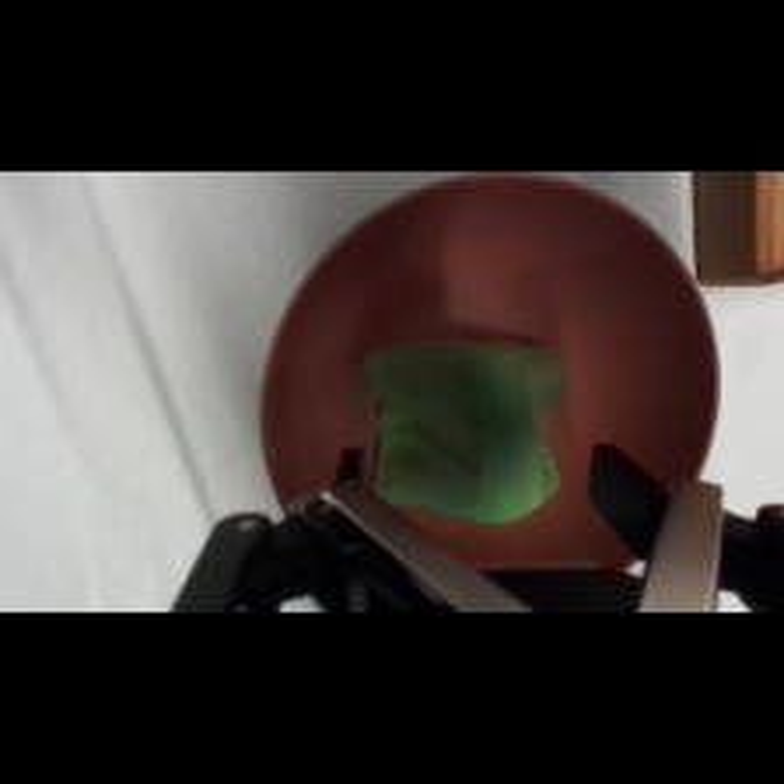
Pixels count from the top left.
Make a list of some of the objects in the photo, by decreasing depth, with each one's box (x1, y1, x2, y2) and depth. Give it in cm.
1. brown wooden box: [693, 172, 784, 284], 18.5 cm
2. red bowl: [262, 175, 718, 567], 18.1 cm

